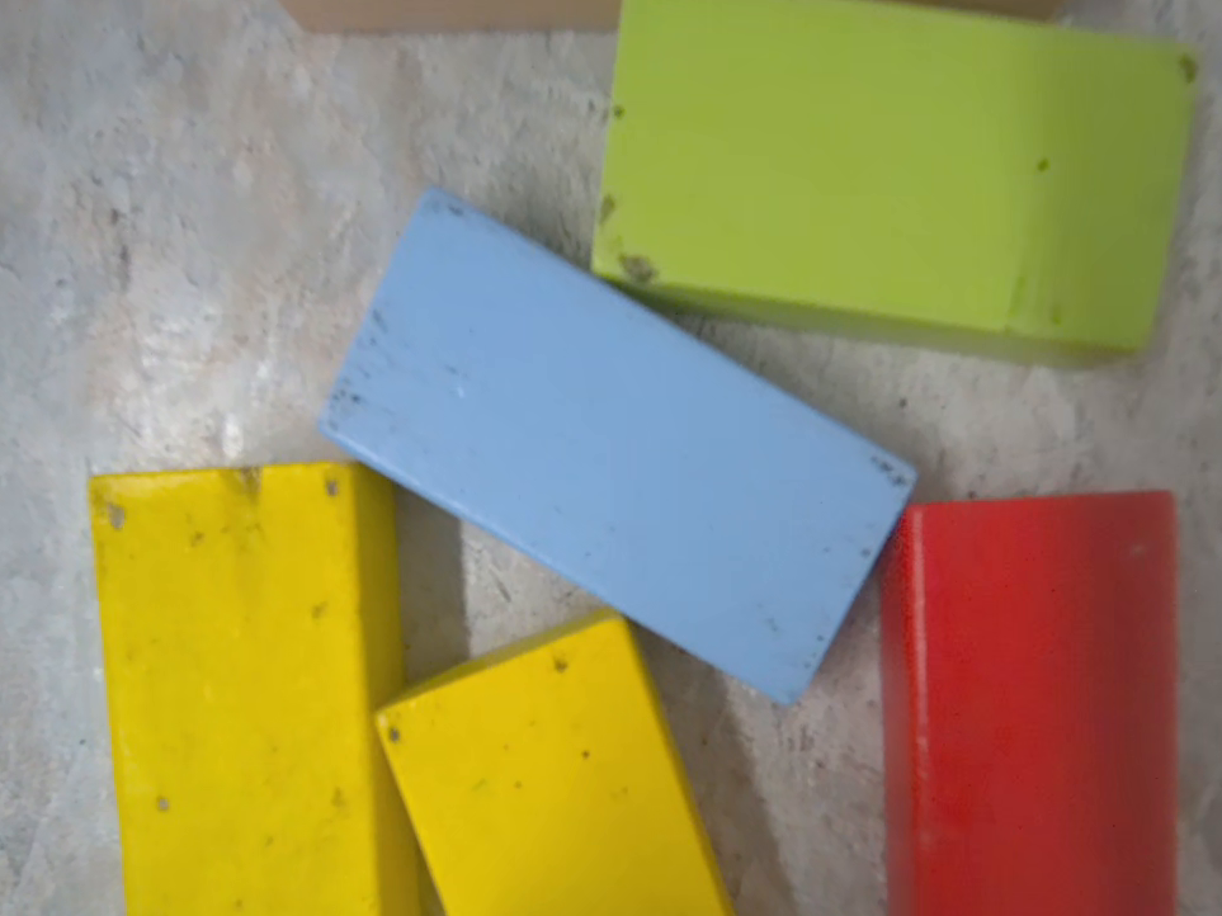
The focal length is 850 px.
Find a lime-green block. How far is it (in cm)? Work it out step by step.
Pixel: (869, 169)
Opposite edges: (609, 131), (1175, 213)
Apparent span = √((1175 − 609)² + (213 − 131)²) = 572 px
Actual span ≈ 6.2 cm
Distance from the camera = focal length × actual span ÷ apparent span = 850 × 6.2 ÷ 572 = 9.2 cm
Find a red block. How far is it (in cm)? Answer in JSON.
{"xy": [1031, 591], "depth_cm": 9.4}
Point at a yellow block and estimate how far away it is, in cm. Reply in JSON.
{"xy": [531, 750], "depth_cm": 9.6}
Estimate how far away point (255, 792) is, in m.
0.098
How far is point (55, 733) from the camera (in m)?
0.112
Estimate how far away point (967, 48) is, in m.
0.091
